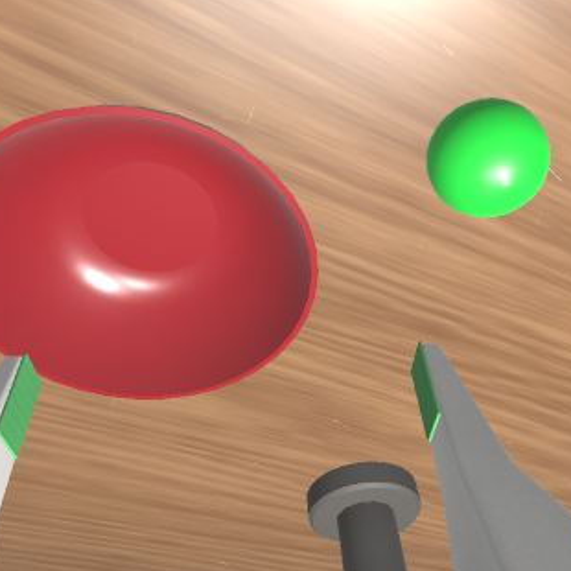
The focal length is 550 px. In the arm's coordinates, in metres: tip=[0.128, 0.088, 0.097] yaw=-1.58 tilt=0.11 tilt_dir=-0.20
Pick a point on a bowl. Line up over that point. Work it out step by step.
Bowl: at (126, 251)
Where the gripper would land: (235, 151)
Gap right in the image ≈ -0.061 m
Gap up in the image ≈ -0.079 m
Image right, in the arm's axes = (cos(yaw), sin(yaw)) = (cos(-1.58), sin(-1.58)) = (-0.009, -1.000)
Image up, in the arm's axes = (-sin(yaw), cos(yaw)) = (1.000, -0.009)
Move = gap right × image right + gap up × image up = -0.061 × (-0.009, -1.000) + (-0.079) × (1.000, -0.009) = (-0.078, 0.062) m
New position = tip + move = (0.128, 0.088) + (-0.078, 0.062) = (0.050, 0.150) m
Length of the move = √((-0.078)² + 0.062²) = 0.100 m
Already lined up (within 0.02 m)? 0.100 ≥ 0.02, so no
